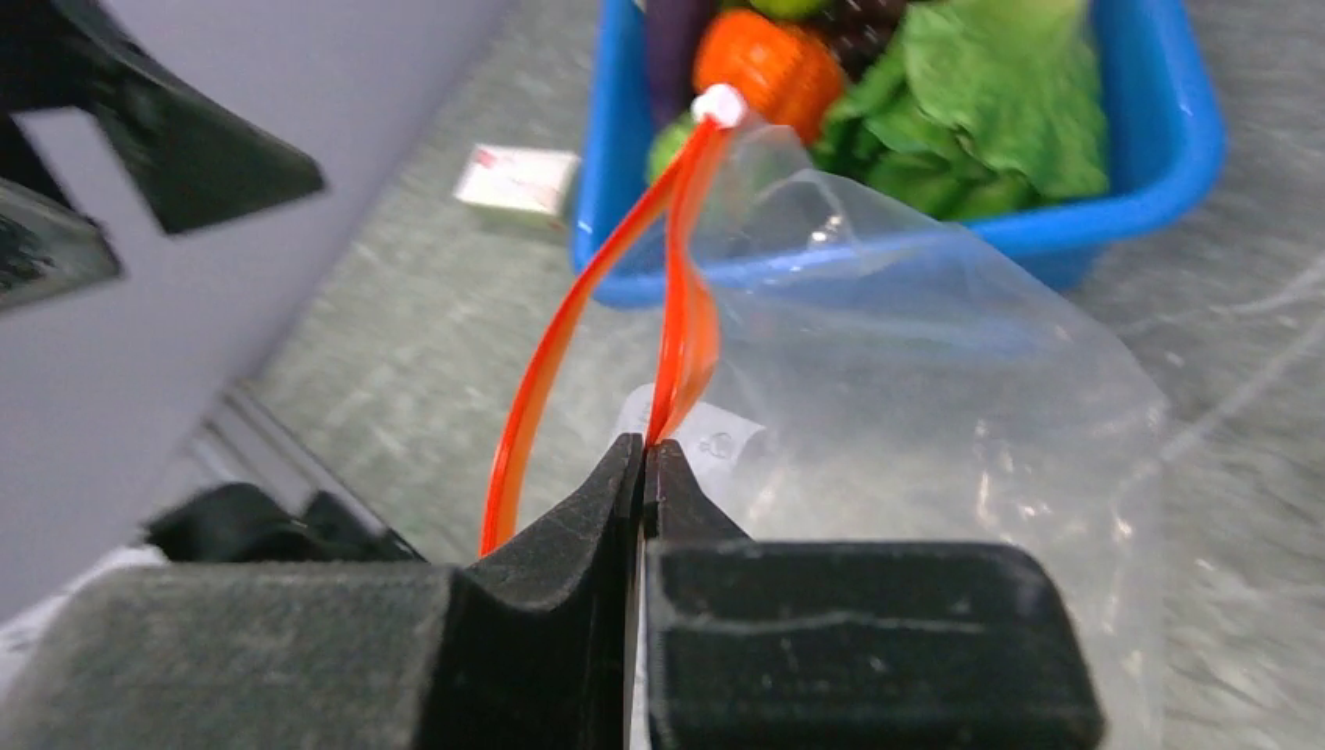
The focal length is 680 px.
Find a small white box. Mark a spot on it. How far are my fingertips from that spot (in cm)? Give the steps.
Where the fingertips would meet: at (648, 457), depth ≈ 14.9 cm
Small white box: at (517, 180), depth ≈ 56.3 cm
Ahead = object depth - fingertip depth = 56.3 - 14.9 = 41.4 cm
Right of the fingertips ≈ -12.5 cm
Down from the fingertips ≈ -17.8 cm
Distance = √(ahead² + right² + down²) = √(41.4² + (-12.5)² + (-17.8)²) = 46.8 cm
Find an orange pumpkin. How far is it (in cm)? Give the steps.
Position in the image: (771, 58)
Edge pixels: (704, 37), (833, 101)
Size in the image = √((833 - 704)² + (101 - 37)²) = 144 px
Actual size ≈ 7.7 cm
Depth = focal length · actual size / size in the image = 680 · 7.7 / 144 = 36.4 cm
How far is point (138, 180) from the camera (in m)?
0.247
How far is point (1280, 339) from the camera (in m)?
0.350
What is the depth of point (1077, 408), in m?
0.375
